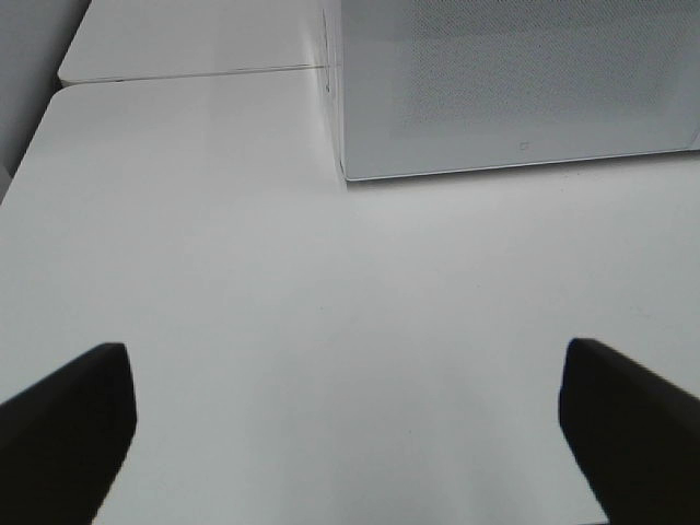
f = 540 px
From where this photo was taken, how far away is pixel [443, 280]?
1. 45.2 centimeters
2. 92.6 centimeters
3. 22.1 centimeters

1

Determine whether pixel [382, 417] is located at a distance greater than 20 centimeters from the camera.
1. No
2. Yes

2

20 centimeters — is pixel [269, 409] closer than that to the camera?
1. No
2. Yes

1

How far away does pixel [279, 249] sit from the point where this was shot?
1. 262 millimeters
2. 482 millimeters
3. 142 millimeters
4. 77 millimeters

2

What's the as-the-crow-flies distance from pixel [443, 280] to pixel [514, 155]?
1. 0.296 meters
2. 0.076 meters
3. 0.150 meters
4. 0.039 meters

3

